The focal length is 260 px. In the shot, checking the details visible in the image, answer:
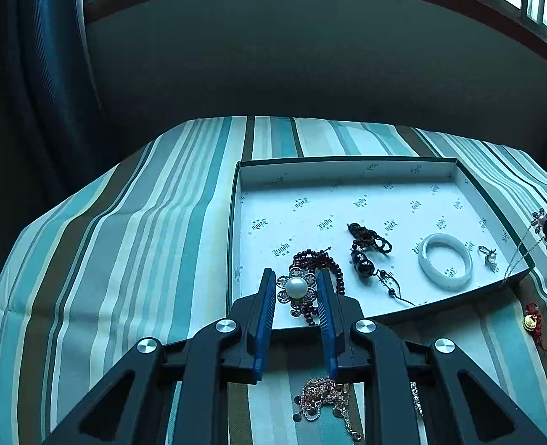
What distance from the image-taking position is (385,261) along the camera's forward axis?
247 mm

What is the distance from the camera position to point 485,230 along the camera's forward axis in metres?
0.263

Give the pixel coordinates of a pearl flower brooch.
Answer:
(297,287)

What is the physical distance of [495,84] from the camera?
55.6cm

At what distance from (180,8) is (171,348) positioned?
0.774 m

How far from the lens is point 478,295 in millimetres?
186

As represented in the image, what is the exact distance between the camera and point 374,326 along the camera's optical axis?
2.94 inches

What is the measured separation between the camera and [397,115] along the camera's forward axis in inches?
27.99

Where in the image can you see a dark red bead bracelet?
(332, 263)

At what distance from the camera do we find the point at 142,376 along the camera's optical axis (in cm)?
5.6

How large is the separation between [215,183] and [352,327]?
1.064 feet

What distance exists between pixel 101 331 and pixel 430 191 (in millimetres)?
442

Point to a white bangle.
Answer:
(444, 261)

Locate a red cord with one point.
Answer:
[532, 323]

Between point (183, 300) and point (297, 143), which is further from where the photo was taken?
point (297, 143)

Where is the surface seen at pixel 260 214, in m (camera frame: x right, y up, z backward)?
(-0.016, 0.009, -0.300)

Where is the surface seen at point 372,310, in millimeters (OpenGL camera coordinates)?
(88, -80, -212)

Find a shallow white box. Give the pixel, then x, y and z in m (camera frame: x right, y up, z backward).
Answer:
(250, 177), at (-0.029, 0.058, -0.327)

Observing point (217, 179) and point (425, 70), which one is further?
point (425, 70)

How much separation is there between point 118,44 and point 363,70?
0.744 meters

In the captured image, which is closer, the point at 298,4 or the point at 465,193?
the point at 465,193

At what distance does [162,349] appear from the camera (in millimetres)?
70

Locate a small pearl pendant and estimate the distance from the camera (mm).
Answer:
(489, 255), 223 mm
